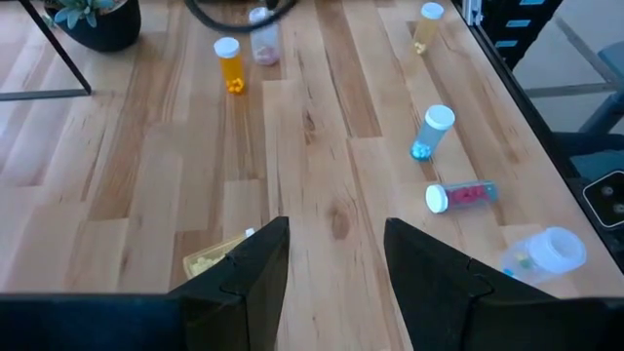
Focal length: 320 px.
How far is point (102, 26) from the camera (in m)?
0.368
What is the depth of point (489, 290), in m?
0.061
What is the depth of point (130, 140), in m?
0.348
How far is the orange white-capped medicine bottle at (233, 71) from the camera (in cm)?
35.9
